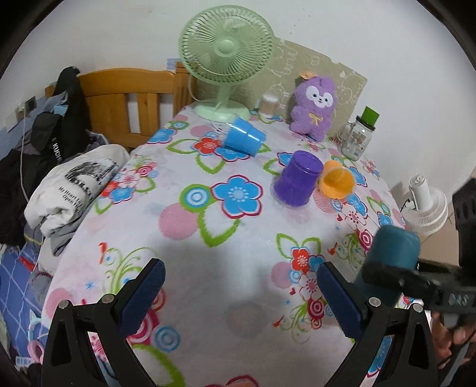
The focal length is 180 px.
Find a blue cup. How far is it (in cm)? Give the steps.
Location: (243, 136)
Opposite edges: (228, 130), (260, 147)
Size in pixels = √((260 - 228)² + (147 - 130)²) = 36 px
Physical size ≈ 7.2 cm
Depth = focal length × physical size / size in pixels = 180 × 7.2 / 36 = 36.0 cm
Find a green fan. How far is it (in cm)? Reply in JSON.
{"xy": [225, 59], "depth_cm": 30.4}
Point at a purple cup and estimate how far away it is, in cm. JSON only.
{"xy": [297, 178], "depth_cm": 26.4}
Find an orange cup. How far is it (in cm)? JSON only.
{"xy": [337, 182], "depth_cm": 35.3}
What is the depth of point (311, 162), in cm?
26.1
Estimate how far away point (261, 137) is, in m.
0.35
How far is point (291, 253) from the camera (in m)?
0.24
